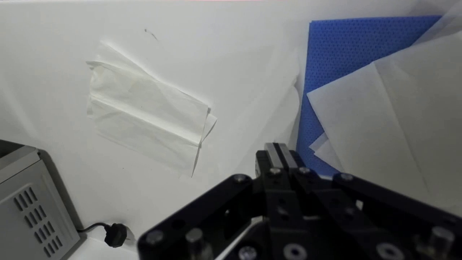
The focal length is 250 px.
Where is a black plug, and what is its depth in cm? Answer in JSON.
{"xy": [116, 231], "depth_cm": 55.0}
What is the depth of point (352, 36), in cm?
24.1
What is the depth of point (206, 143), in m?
0.378
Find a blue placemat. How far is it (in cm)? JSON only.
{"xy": [348, 42], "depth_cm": 24.5}
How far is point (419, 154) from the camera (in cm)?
27.3
